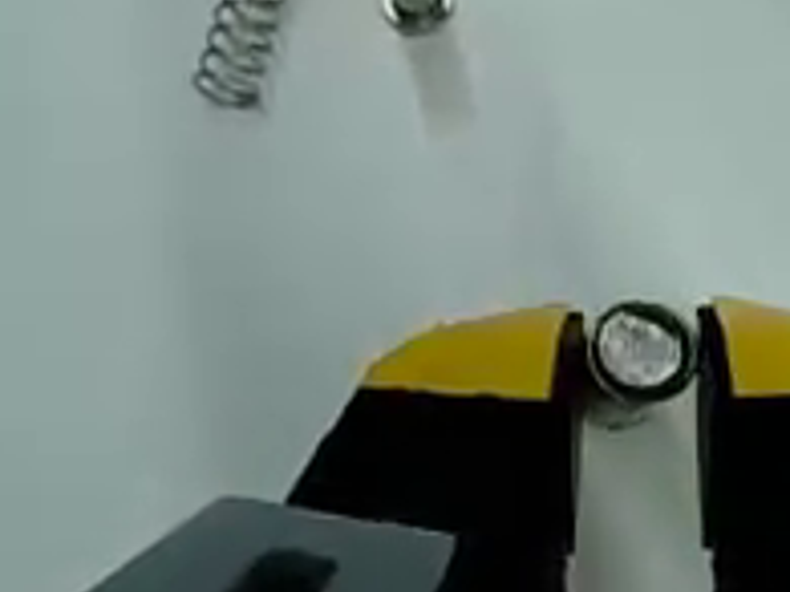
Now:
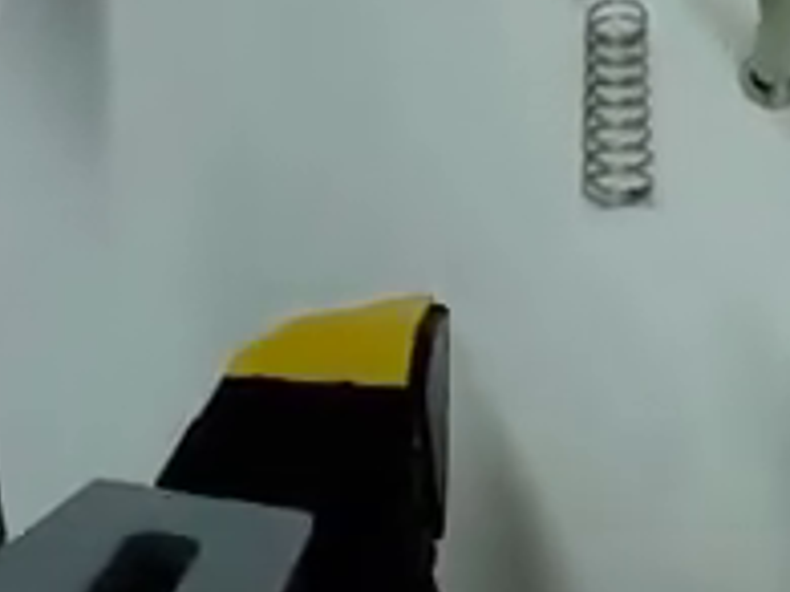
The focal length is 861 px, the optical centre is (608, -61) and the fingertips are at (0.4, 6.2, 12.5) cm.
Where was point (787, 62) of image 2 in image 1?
out of view
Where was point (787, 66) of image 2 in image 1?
out of view
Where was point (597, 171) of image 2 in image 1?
[214, 67]
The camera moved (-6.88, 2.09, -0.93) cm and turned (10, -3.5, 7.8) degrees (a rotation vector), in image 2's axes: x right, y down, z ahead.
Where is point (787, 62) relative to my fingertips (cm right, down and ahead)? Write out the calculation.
Match in image 1: out of view, so can't triangulate
Depth by eye ≈ 19.2 cm
Right of the camera = (x − centre x) × depth ÷ focal length = (787 − 608) × 19.2 ÷ 861 = 4.0 cm
Down from the camera = (y − centre y) × depth ÷ focal length = (62 − (-61)) × 19.2 ÷ 861 = 2.7 cm
From the fingertips = (right, down, depth) − fingertips = (4.0, 2.7, 19.2) − (0.4, 6.2, 12.5) = (3.6, -3.5, 6.7) cm
Would closing now pinch that exact spot? no
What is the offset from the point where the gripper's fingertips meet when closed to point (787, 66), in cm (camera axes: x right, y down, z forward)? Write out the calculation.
Match in image 1: out of view, so can't triangulate
Depth by eye ≈ 19.3 cm
Right of the camera = (x − centre x) × depth ÷ focal length = (787 − 608) × 19.3 ÷ 861 = 4.0 cm
Down from the camera = (y − centre y) × depth ÷ focal length = (66 − (-61)) × 19.3 ÷ 861 = 2.8 cm
From the fingertips = (right, down, depth) − fingertips = (4.0, 2.8, 19.3) − (0.4, 6.2, 12.5) = (3.6, -3.4, 6.8) cm
Would closing now pinch that exact spot? no
